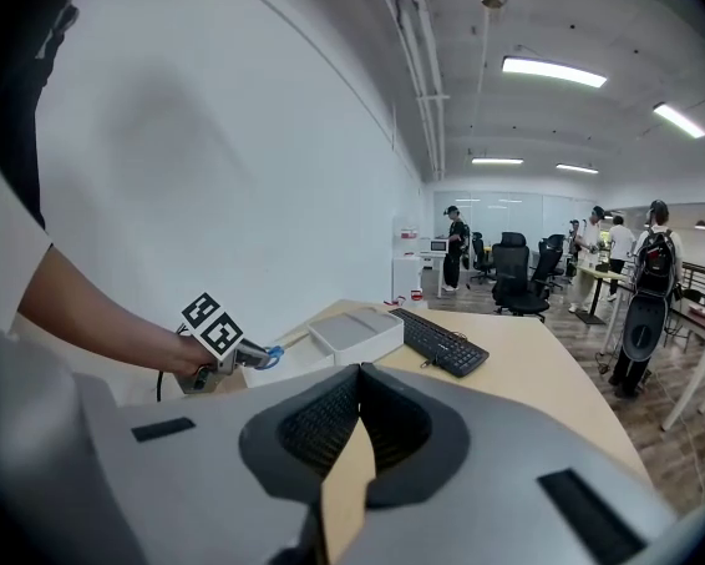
what's the gap in depth from pixel column 527, row 326 to pixel column 369, row 176
Report lengths in meters. Round it. Format: JSON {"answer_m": 0.69}
What's the depth of pixel column 454, row 149 in this frame? Report lengths in meters. Round it. Format: JSON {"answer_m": 3.64}
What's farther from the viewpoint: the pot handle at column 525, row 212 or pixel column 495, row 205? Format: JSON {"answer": null}
From this vantage point, how far off is the box at column 354, row 334? Report lengths in meters. Round it. Format: JSON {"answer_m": 0.51}
